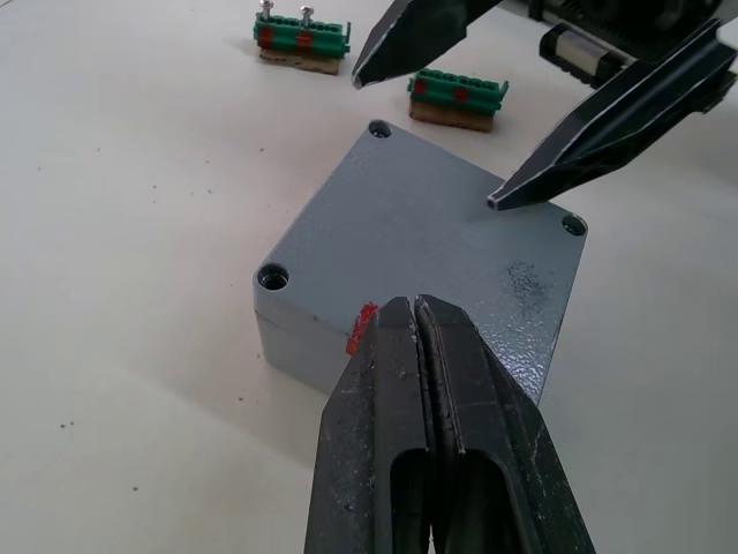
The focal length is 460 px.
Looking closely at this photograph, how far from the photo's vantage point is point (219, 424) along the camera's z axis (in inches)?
5.72

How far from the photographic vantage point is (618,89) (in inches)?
4.66

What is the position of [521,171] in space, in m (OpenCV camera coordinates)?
(0.042, -0.029, 0.125)

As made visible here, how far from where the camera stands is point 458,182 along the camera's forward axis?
13.6cm

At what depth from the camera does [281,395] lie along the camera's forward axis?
152 millimetres

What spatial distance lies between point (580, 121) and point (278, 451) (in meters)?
0.131

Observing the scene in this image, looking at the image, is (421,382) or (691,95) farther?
(691,95)

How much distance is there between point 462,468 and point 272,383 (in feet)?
0.346

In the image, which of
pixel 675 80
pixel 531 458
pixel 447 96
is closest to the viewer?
pixel 531 458

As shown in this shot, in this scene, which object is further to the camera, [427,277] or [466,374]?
[427,277]

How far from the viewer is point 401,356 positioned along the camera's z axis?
0.070 metres

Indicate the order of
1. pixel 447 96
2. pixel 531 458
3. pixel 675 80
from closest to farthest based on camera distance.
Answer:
pixel 531 458 → pixel 675 80 → pixel 447 96

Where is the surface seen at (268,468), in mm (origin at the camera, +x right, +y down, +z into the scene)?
(-32, 61, 142)

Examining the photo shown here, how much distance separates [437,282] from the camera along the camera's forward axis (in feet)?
0.389

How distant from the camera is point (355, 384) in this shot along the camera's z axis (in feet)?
0.221

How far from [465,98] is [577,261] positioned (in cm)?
12.8

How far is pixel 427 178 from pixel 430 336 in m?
0.071

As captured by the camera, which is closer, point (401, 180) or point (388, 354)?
point (388, 354)

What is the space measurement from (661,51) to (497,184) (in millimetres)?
54

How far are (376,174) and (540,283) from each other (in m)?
0.055

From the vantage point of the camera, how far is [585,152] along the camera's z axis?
0.118 metres

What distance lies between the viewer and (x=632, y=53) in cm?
12.6

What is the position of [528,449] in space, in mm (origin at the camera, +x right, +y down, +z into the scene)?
(21, 23, 59)
